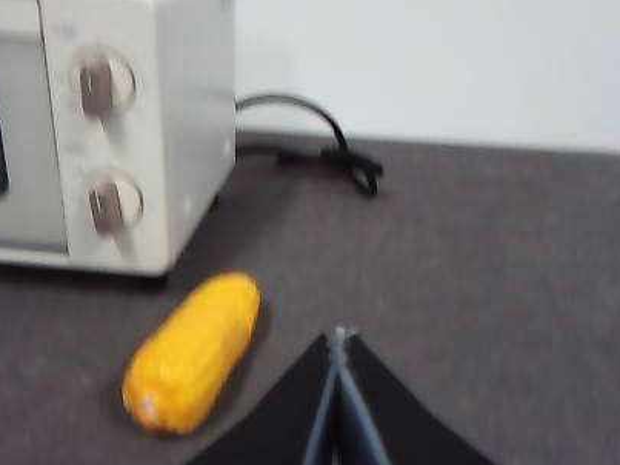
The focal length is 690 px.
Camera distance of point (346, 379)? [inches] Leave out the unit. 4.3
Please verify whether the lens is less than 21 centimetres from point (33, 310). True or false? false
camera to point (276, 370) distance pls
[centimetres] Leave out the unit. 41.4
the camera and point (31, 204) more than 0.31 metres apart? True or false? true
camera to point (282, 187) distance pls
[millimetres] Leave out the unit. 669
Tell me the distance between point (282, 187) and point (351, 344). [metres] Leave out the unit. 0.550
